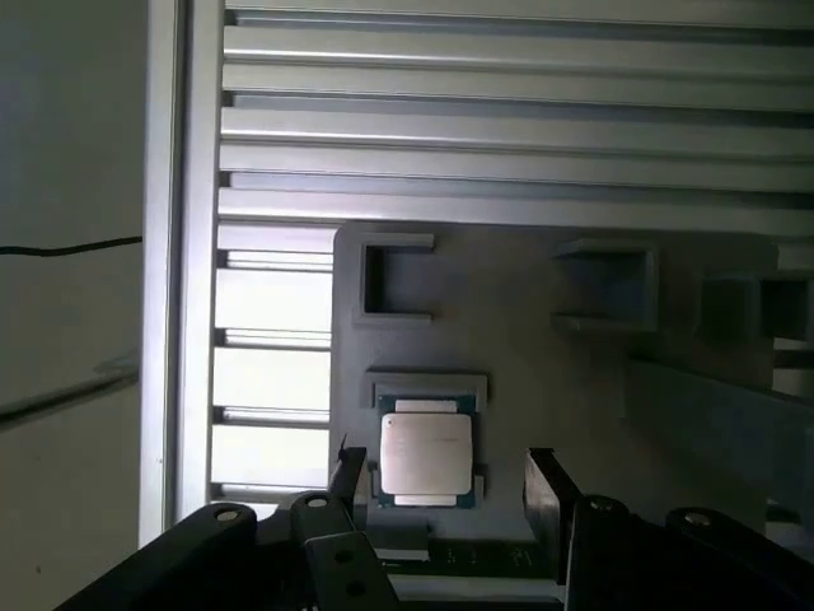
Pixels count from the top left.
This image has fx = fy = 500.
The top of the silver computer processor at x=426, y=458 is 1.8 cm above the tabletop.
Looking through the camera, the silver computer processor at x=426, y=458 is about 23.0 cm away.
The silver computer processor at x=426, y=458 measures 4.2 cm across.
